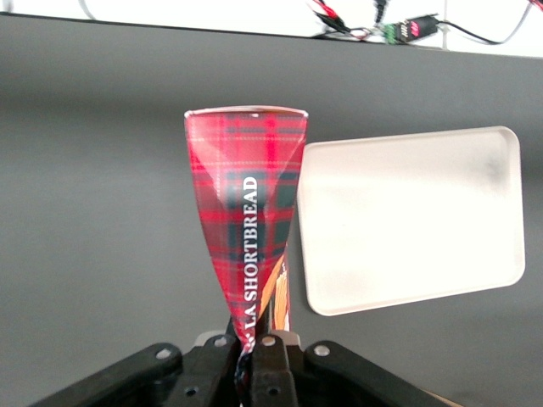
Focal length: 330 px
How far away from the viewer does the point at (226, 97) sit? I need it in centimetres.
approx. 47.5 centimeters
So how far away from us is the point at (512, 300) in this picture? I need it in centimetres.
approx. 55.3 centimeters
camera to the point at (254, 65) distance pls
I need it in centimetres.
approx. 47.8 centimeters
